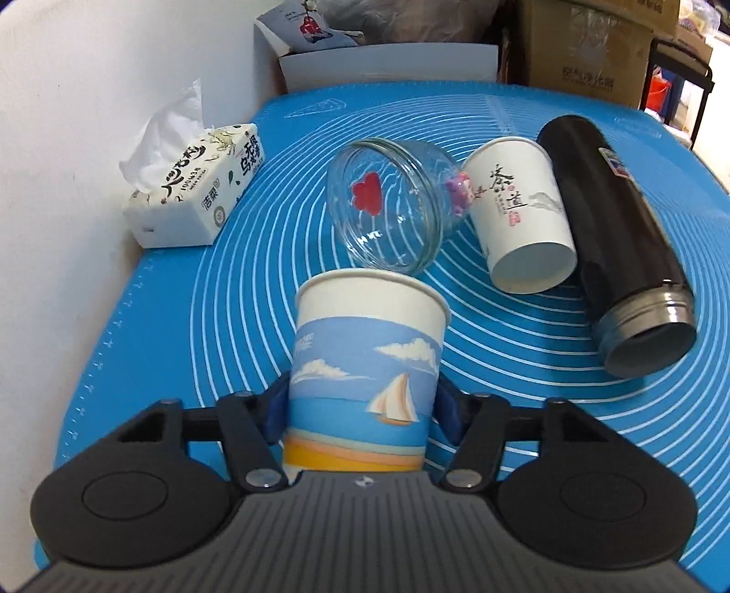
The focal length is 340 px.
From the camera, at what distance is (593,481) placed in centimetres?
5.0

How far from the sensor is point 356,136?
341 millimetres

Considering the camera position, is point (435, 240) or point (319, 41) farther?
point (319, 41)

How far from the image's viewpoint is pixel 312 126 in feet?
1.227

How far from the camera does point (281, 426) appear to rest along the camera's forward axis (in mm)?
111

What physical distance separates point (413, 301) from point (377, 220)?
112mm

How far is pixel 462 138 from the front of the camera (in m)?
0.316

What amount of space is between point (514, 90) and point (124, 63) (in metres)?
0.511

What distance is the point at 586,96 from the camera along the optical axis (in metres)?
0.405

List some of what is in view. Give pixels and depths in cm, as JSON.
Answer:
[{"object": "glossy black flask", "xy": [625, 237], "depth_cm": 13.3}, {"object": "matt paper cup", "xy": [365, 388], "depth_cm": 10.3}, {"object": "smooth blue mat", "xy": [502, 365], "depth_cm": 16.5}]

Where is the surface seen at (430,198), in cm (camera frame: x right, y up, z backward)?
(3.1, 4.8, -15.7)

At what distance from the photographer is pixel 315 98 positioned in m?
0.448

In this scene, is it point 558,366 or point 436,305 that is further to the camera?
point 558,366

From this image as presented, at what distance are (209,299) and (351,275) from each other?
0.145 m

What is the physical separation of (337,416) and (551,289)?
157 millimetres

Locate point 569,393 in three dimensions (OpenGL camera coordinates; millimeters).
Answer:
(105, -50, -148)

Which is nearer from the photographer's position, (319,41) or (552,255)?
(552,255)

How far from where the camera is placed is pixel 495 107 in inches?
14.46
